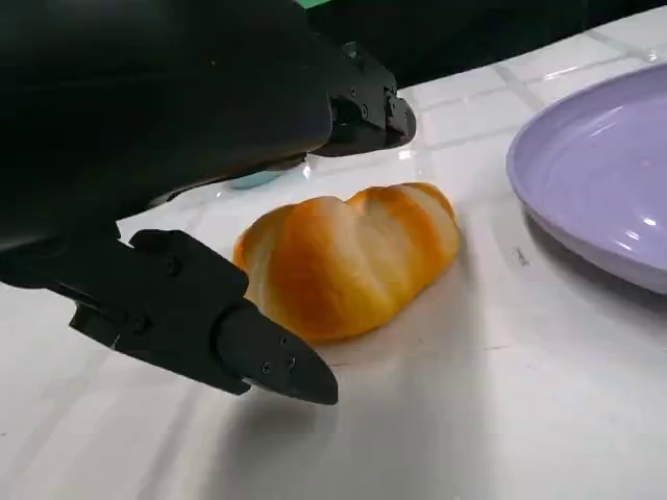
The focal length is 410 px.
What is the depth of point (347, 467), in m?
0.12
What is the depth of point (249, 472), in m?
0.13
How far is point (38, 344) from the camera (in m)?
0.24
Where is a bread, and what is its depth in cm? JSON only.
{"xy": [331, 265], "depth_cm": 14.1}
